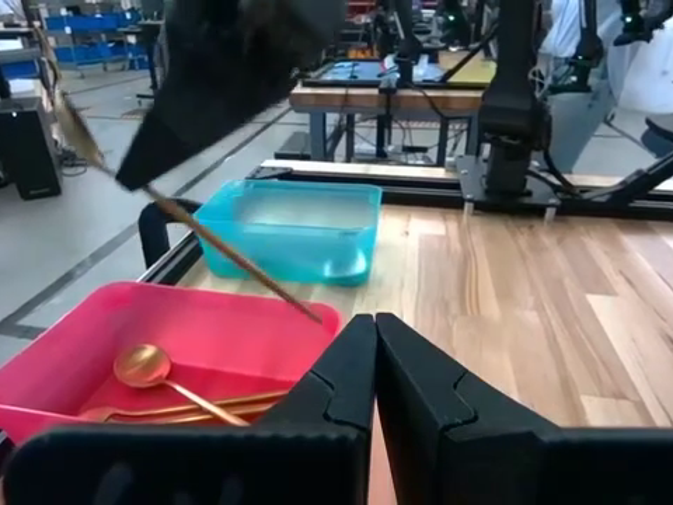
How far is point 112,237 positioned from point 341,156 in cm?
136.2

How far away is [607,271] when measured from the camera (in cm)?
48.2

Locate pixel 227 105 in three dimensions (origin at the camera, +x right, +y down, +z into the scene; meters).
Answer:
(-0.050, -0.067, 0.209)

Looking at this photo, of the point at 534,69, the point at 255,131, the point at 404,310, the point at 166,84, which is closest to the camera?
the point at 166,84

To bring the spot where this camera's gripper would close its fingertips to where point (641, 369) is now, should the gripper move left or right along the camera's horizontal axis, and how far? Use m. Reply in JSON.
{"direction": "right", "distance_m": 0.227}

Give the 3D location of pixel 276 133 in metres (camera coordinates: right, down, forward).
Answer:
(-0.553, -1.098, 4.220)

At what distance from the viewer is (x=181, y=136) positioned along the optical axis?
0.211 m

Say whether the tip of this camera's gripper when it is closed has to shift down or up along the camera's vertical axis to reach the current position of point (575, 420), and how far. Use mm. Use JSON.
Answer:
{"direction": "down", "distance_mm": 94}

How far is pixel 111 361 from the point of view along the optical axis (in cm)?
34.1

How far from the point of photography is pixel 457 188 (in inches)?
26.35

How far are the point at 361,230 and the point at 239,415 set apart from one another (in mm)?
203

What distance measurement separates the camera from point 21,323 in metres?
1.786

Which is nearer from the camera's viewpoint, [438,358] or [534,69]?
[438,358]

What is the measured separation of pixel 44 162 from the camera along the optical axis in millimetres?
2999

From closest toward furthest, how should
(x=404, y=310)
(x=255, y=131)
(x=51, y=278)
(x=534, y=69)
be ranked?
1. (x=404, y=310)
2. (x=534, y=69)
3. (x=51, y=278)
4. (x=255, y=131)

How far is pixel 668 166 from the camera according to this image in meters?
0.568

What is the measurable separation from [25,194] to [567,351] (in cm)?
355.6

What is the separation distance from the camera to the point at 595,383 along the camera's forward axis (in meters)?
0.337

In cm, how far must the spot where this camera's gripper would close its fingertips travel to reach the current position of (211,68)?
15.2

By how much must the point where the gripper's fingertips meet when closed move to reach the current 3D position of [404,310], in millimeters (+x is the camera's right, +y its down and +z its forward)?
(53, 34, 313)

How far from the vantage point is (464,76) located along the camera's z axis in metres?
1.635

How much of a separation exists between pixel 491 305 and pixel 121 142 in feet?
13.181

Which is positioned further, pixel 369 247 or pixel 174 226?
pixel 174 226

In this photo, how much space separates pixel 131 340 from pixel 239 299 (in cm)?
10.0

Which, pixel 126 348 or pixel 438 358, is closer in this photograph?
pixel 438 358

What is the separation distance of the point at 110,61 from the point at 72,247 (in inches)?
172.84

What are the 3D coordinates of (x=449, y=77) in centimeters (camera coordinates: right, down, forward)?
(39.8, -61.7, 160.4)
